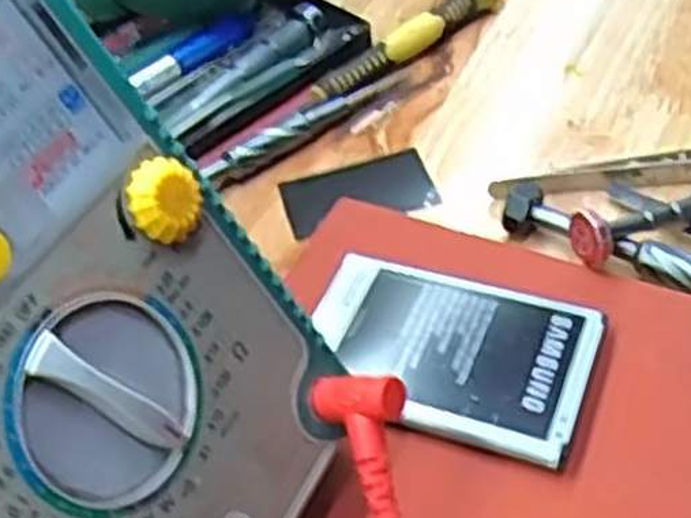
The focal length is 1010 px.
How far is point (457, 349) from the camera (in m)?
0.280
